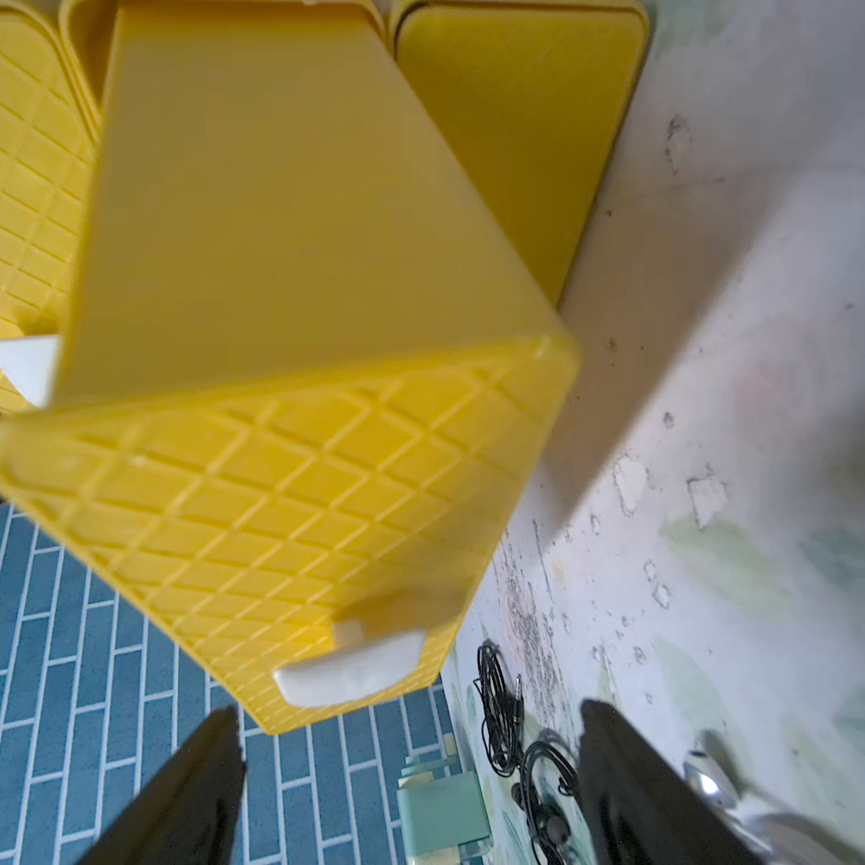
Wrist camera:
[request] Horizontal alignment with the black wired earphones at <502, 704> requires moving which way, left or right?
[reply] right
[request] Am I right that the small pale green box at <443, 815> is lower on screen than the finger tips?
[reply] Yes
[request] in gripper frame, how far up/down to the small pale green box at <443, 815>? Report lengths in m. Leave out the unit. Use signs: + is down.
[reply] 0.40
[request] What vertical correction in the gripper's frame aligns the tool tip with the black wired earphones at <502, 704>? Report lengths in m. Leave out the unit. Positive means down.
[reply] 0.21
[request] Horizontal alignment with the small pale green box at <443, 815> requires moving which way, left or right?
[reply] right
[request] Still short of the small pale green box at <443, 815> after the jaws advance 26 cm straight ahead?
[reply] No
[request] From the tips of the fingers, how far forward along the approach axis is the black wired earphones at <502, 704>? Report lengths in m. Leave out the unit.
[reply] 0.16
